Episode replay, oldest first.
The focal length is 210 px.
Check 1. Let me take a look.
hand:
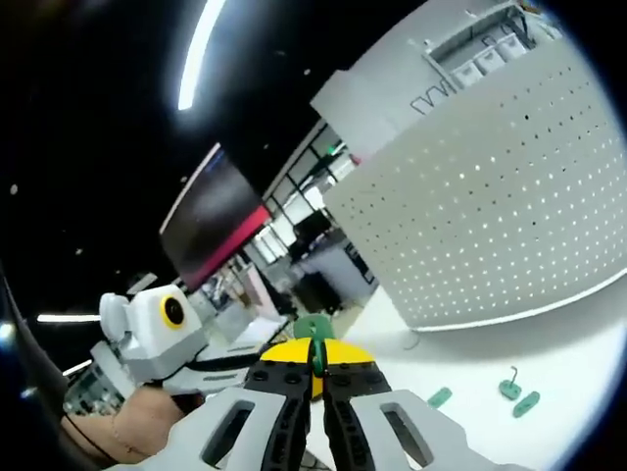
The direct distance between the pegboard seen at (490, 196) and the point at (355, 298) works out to 256.9 centimeters.
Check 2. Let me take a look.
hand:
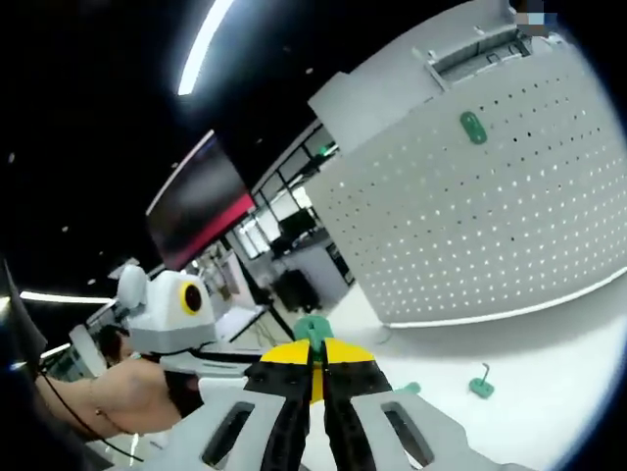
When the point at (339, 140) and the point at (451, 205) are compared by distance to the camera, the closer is the point at (451, 205).
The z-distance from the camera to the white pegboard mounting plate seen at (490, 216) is 21.2 centimeters.
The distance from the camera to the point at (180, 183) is 66.2 centimeters.
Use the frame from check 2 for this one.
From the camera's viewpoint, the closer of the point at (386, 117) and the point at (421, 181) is the point at (421, 181).
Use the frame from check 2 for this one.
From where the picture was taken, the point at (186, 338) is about 12.4 centimeters away.
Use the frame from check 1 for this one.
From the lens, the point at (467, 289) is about 28.4 centimeters away.
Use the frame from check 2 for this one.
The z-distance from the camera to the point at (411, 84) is 184.8 centimeters.
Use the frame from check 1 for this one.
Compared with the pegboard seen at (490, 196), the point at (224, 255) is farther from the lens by 52.1 centimeters.
